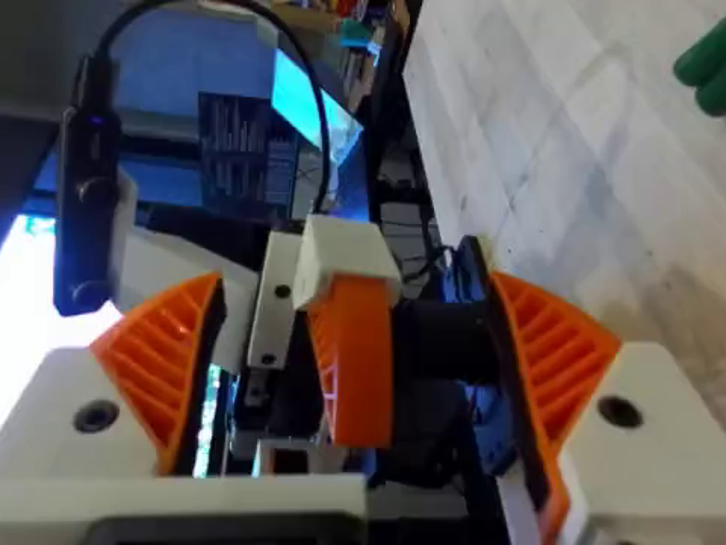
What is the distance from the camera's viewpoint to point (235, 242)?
34.0 centimetres

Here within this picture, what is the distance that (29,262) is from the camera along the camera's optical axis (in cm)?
299.0

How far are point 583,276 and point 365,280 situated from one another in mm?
199

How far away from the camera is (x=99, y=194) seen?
0.963 feet

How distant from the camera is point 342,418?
0.588 feet

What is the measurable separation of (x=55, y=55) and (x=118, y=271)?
3406mm

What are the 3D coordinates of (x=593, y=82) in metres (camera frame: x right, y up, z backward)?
(0.147, 0.122, -0.358)

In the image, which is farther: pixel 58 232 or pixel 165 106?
pixel 165 106

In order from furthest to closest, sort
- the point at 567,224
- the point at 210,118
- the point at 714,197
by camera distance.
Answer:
1. the point at 210,118
2. the point at 567,224
3. the point at 714,197

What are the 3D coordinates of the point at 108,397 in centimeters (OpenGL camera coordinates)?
(-5.3, -2.6, -11.3)

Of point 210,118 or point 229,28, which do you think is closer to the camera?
point 210,118

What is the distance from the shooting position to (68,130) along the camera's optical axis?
0.28 m

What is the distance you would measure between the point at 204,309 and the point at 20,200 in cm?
355.2

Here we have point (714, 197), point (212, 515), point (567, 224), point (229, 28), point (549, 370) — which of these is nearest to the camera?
point (212, 515)

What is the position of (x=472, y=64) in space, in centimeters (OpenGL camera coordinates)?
(11.5, 21.9, -58.2)

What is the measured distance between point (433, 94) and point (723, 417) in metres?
0.56

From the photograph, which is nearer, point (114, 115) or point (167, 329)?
point (167, 329)

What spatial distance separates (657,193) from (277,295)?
200 millimetres

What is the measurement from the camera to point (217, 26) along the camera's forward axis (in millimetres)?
3035

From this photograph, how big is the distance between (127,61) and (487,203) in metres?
3.20

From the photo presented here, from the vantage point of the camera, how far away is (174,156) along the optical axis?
11.257ft

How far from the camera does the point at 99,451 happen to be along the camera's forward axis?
0.332 ft

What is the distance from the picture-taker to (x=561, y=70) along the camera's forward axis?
0.40 metres
